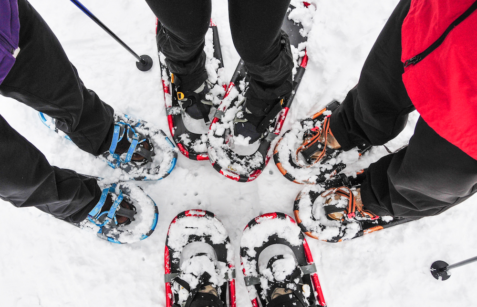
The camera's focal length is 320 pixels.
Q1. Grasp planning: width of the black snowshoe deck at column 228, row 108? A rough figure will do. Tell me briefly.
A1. About 0.21 m across.

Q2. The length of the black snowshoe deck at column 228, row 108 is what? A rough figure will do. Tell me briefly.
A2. Around 0.60 m, longest side.

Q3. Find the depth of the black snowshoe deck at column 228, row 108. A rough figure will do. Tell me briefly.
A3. Maybe 1.02 m.

